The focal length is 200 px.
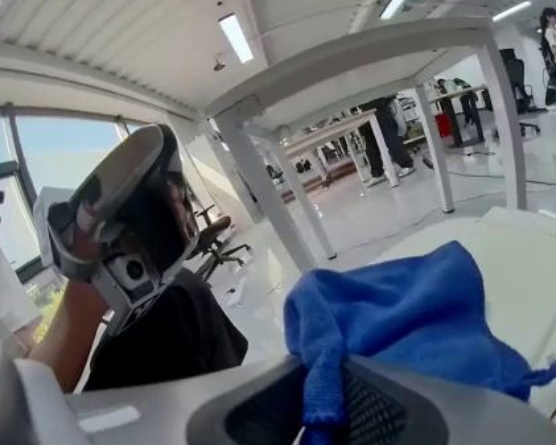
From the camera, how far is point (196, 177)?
3582 millimetres

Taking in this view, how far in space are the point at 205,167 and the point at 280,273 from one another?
9.709 feet

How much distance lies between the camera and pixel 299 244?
55.5cm

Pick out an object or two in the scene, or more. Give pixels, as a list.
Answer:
- cloth (412, 314)

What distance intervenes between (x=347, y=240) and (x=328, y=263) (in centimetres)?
22.9

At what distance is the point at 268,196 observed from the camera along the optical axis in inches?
20.81

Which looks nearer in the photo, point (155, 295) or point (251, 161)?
point (155, 295)

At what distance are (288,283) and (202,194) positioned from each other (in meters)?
3.012

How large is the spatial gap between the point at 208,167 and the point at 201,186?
0.361m

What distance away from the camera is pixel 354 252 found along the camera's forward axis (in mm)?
1009

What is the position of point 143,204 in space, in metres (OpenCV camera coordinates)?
(-0.107, -0.017, 0.152)

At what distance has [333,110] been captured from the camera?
85.9 cm

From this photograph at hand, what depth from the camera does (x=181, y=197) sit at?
180 mm

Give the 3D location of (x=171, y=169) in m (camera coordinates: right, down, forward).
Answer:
(-0.089, -0.045, 0.163)

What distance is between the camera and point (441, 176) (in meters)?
0.792

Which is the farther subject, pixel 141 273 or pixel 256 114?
pixel 256 114

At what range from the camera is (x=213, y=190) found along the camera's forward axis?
12.025 feet
